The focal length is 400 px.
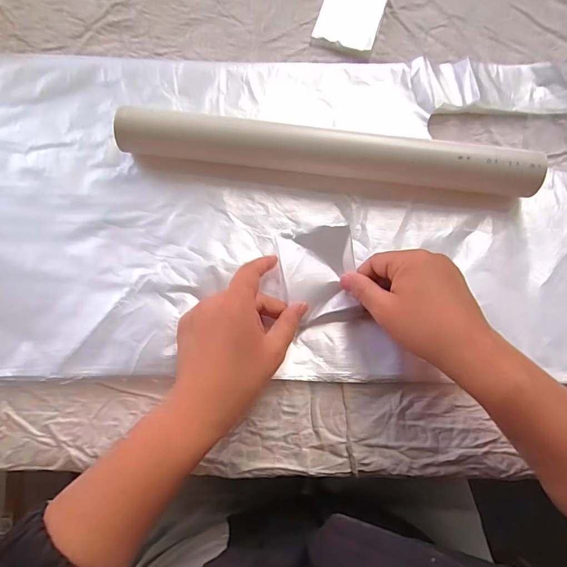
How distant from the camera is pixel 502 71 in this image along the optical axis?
1.299ft

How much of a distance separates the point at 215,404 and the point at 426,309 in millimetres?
155

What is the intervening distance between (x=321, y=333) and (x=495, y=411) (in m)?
0.135

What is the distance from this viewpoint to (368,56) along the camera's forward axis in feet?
1.340

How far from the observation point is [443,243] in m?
0.347

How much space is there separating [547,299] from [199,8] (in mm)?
441

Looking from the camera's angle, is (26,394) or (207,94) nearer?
(26,394)

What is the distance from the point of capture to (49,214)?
348mm

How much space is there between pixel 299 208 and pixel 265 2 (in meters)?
0.245

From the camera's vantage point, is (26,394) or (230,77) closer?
(26,394)

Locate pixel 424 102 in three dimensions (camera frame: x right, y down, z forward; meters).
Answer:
(0.135, -0.174, 0.382)

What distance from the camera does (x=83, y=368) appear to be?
314mm

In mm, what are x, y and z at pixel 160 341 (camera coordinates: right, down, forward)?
(-99, 47, 321)

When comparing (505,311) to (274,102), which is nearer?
(505,311)

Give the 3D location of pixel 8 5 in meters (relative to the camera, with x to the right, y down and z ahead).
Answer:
(-0.284, -0.287, 0.412)

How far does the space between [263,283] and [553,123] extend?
325 millimetres

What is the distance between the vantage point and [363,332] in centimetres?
33.2

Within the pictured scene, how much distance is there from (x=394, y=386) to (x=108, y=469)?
0.215 meters

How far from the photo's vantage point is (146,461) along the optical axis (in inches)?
9.72

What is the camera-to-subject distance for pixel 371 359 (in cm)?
32.4

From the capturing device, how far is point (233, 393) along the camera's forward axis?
10.41 inches
